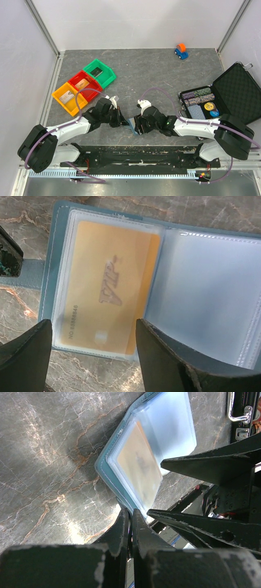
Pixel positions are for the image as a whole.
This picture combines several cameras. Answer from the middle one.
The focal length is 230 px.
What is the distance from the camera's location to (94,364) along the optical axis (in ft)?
0.602

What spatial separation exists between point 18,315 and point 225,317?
6.44 inches

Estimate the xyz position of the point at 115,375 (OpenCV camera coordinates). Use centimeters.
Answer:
(-1.3, 6.6, 18.2)

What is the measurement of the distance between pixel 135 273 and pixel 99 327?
4.5 cm

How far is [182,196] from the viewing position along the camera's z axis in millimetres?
157

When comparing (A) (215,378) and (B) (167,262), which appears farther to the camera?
(B) (167,262)

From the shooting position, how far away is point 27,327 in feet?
0.620

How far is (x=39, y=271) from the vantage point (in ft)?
0.593

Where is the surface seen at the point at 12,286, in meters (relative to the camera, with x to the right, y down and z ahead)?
(-0.104, -0.007, 0.186)

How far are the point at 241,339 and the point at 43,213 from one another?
17.1 centimetres

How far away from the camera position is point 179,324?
0.520 feet

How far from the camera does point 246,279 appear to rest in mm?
152

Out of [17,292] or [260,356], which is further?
[17,292]

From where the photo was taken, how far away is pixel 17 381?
77 mm

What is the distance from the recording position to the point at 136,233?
0.484 feet

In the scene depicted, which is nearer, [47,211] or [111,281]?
[111,281]

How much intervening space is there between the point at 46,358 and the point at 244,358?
0.425ft

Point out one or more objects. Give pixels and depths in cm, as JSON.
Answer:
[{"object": "gold credit card", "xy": [107, 296], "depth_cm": 15.4}]
